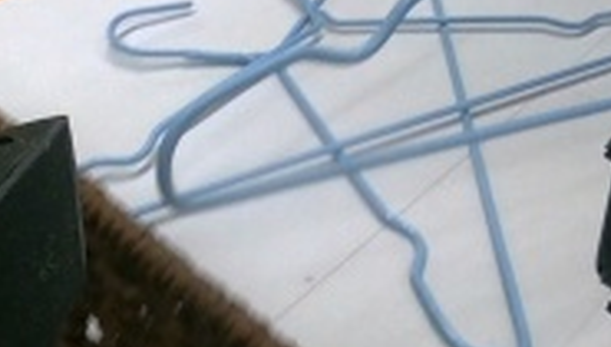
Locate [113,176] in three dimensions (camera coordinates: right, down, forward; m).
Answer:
(-0.092, 0.002, 0.345)

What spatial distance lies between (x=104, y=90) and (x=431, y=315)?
21.7 cm

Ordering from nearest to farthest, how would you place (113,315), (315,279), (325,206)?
1. (113,315)
2. (315,279)
3. (325,206)

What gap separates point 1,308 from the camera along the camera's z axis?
0.080 m

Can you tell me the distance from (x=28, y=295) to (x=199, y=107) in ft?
0.852

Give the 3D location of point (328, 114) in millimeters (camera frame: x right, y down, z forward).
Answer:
(12, -31, 382)

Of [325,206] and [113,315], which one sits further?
[325,206]

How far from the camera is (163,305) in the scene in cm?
16.7

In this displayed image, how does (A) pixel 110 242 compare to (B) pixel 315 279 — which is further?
(B) pixel 315 279

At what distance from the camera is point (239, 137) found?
366 millimetres

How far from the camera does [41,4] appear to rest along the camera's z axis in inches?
17.88

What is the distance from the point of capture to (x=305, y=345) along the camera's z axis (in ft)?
0.910

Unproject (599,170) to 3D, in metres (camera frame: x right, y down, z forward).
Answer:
(0.144, -0.001, 0.353)

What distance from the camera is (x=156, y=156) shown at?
343 mm

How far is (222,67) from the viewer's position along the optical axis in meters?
0.411

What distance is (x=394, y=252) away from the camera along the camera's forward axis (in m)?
0.312

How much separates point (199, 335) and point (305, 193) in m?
0.182

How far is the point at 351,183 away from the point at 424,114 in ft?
0.222

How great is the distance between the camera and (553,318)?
11.36 inches

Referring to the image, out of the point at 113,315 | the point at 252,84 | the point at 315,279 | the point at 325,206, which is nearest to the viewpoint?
the point at 113,315

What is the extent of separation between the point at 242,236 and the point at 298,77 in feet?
0.397

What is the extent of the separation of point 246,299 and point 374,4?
240 mm

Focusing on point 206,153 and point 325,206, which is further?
point 206,153
